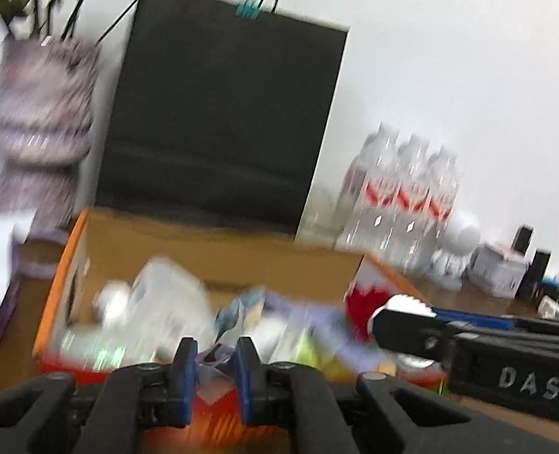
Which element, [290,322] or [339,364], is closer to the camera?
[339,364]

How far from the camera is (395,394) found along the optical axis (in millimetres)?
90

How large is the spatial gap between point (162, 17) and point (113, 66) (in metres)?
0.128

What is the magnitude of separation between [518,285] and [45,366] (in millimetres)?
850

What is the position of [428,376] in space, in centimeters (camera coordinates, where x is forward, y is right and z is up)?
(27.9, 11.3, -10.7)

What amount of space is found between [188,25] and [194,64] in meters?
0.049

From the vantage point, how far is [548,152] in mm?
763

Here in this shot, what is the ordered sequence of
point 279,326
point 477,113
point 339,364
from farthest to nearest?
point 477,113
point 279,326
point 339,364

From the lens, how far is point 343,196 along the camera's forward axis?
0.660m

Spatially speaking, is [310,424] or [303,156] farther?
[303,156]

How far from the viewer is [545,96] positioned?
2.338ft

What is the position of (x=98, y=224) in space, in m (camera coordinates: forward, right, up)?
(0.379, -0.175, 0.004)

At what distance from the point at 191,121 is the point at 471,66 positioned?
510mm

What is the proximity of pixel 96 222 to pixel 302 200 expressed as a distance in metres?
0.254

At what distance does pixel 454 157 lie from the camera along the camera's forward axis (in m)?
0.660

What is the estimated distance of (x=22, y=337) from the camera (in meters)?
0.282

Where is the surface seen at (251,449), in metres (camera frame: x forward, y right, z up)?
(0.252, -0.015, -0.150)

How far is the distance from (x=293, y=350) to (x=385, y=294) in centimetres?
9.5

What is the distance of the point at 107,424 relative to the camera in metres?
0.067

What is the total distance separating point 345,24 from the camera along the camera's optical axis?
0.573 meters

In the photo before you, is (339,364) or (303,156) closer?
(339,364)

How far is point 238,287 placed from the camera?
464 millimetres

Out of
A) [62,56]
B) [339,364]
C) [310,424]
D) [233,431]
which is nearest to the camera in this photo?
[310,424]
